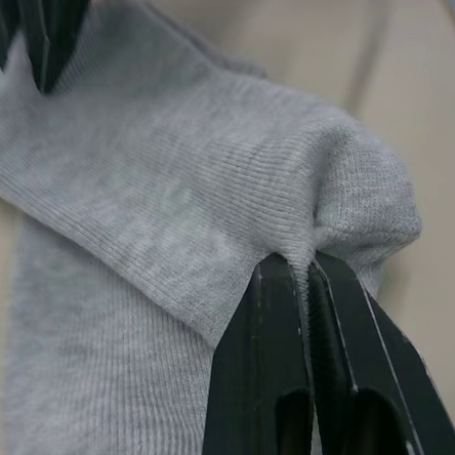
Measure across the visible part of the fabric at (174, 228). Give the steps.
Real span: about 11.4 cm
Endpoints: (16, 267), (406, 173)
Span in pixels = sqrt((406 - 16)^2 + (267 - 173)^2) = 401 px
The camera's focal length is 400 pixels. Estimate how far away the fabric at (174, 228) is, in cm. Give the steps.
Distance = focal length * real span / span in pixels = 400 * 11.4 / 401 = 11.4 cm
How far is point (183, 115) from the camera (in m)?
0.129
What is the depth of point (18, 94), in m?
0.135
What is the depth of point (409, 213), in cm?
10.2
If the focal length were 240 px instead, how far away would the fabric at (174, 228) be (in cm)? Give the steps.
Distance = focal length * real span / span in pixels = 240 * 11.4 / 401 = 6.8 cm
